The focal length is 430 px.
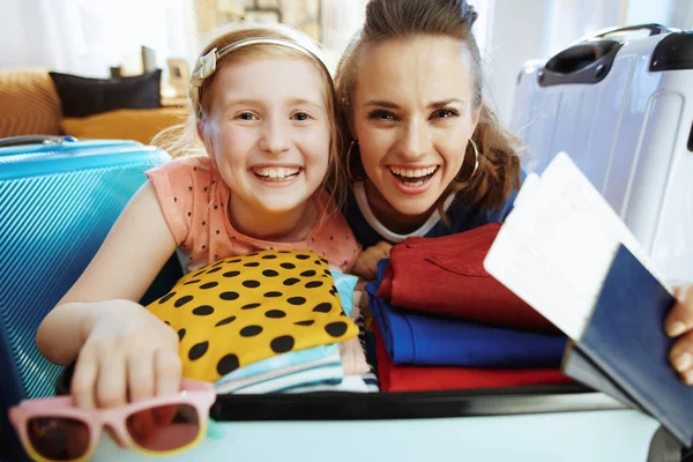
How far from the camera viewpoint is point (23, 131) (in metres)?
1.92

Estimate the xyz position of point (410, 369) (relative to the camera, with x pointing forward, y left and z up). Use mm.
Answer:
(400, -60, -128)

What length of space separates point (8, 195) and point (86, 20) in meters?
2.39

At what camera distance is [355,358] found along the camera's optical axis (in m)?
0.41

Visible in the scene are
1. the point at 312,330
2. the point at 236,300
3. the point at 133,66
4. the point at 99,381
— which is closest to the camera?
the point at 99,381

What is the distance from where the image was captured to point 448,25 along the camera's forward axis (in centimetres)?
65

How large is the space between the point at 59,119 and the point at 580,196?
2385mm

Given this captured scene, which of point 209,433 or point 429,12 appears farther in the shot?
point 429,12

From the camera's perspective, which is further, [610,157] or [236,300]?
[610,157]

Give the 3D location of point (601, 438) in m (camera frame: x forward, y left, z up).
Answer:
(0.34, -0.20, -0.16)

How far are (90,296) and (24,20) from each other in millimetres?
2682

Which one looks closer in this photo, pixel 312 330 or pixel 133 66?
pixel 312 330

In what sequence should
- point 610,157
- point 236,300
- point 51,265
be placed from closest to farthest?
point 236,300 → point 51,265 → point 610,157

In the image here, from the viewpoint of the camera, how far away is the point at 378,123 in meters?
0.67

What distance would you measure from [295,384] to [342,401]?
0.18 feet

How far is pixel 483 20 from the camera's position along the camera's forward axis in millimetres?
1614

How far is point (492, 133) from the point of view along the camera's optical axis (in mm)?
811

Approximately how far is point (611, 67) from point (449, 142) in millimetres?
376

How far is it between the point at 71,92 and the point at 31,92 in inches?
6.2

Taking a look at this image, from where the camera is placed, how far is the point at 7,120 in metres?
1.89

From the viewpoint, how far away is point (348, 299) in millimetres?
534

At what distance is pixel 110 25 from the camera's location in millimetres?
2367

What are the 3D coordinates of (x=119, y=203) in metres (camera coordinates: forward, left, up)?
(0.71, 0.37, 0.04)
